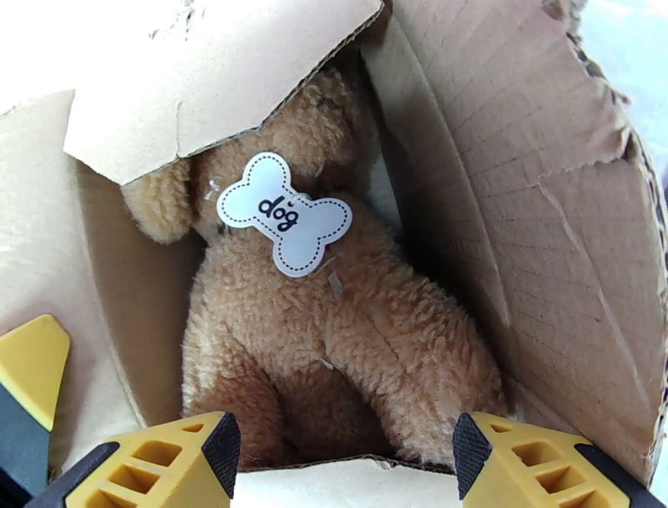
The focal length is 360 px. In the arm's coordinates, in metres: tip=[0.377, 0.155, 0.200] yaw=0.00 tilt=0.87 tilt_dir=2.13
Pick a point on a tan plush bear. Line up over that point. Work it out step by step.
Tan plush bear: at (349, 358)
Spot straight below the gripper: (387, 414)
Gap right in the picture ≈ -0.012 m
Gap up in the picture ≈ 0.020 m
Picture right, in the arm's axes = (cos(yaw), sin(yaw)) = (cos(0.00), sin(0.00)) = (1.000, 0.000)
Picture up, in the arm's axes = (-sin(yaw), cos(yaw)) = (0.000, 1.000)
Move = gap right · picture right + gap up · picture up = -0.012 · (1.000, 0.000) + 0.020 · (0.000, 1.000) = (-0.012, 0.020) m
Target = tip + move = (0.377, 0.155) + (-0.012, 0.020) = (0.365, 0.175) m
Length of the move = √((-0.012)² + 0.020²) = 0.023 m
Lined up before moving (within 0.02 m)? 0.023 ≥ 0.02, so no
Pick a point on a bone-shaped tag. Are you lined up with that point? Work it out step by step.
Bone-shaped tag: at (263, 201)
Spot straight below the gripper: (387, 414)
Gap right in the picture ≈ -0.042 m
Gap up in the picture ≈ 0.078 m
Picture right, in the arm's axes = (cos(yaw), sin(yaw)) = (cos(0.00), sin(0.00)) = (1.000, 0.000)
Picture up, in the arm's axes = (-sin(yaw), cos(yaw)) = (0.000, 1.000)
Move = gap right · picture right + gap up · picture up = -0.042 · (1.000, 0.000) + 0.078 · (0.000, 1.000) = (-0.042, 0.078) m
Target = tip + move = (0.377, 0.155) + (-0.042, 0.078) = (0.335, 0.233) m
Length of the move = √((-0.042)² + 0.078²) = 0.089 m
Lined up (within 0.02 m)? 0.089 ≥ 0.02, so no
